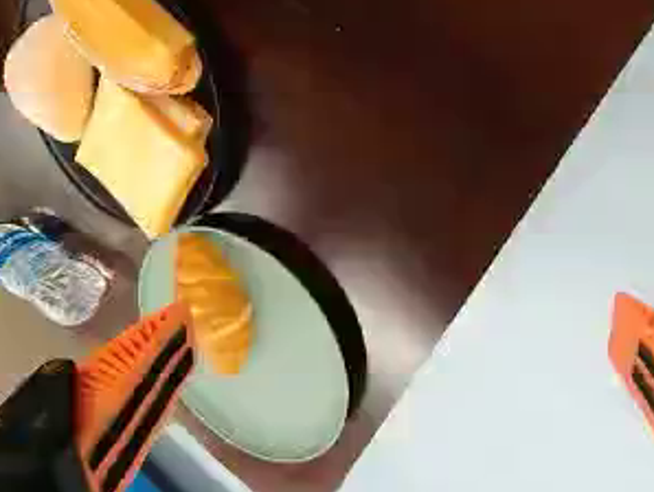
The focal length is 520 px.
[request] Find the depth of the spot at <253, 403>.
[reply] 59.1 centimeters.
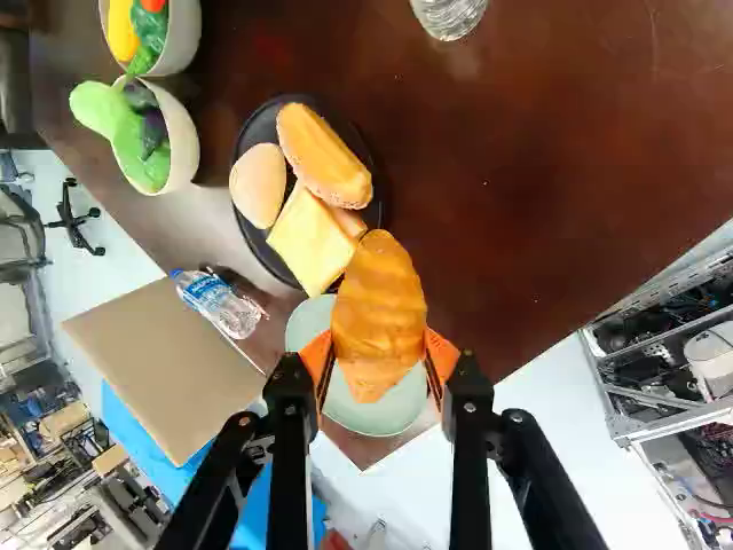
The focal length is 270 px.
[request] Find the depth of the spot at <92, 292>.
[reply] 278.8 centimeters.
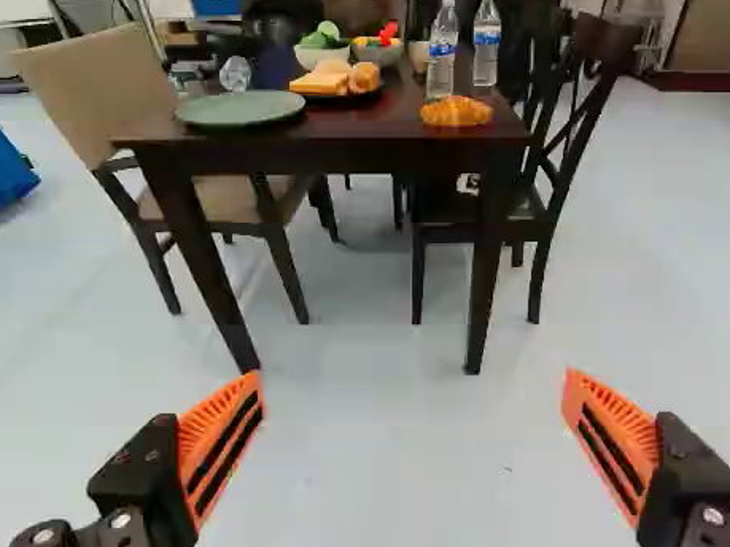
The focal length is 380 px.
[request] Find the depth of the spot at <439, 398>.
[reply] 105.1 centimeters.
